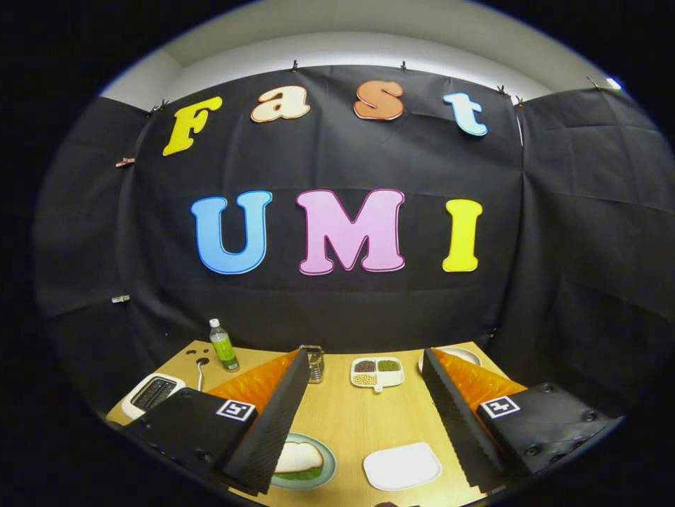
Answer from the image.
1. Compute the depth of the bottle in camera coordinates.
about 60.5 centimeters
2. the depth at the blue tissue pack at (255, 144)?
not visible
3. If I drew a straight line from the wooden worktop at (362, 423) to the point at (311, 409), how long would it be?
about 14.0 centimeters
